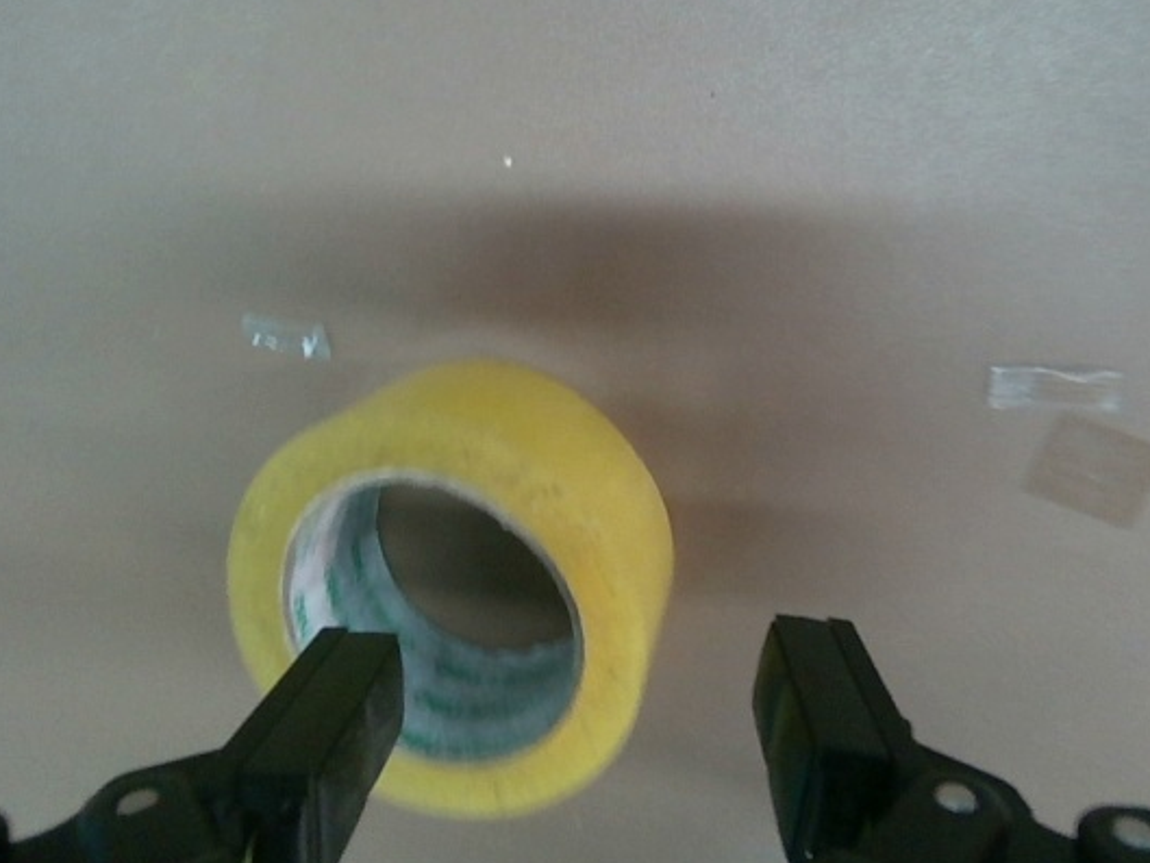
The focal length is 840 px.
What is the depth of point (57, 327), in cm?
25.8
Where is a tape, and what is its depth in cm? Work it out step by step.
Pixel: (511, 729)
Opposite edges: (302, 433), (629, 729)
Apparent span = sqrt((629 - 302)^2 + (729 - 433)^2) = 441 px
True span ≈ 10.7 cm
Distance = focal length * true span / apparent span = 840 * 10.7 / 441 = 20.4 cm
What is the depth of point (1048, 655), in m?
0.230
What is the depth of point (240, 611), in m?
0.218
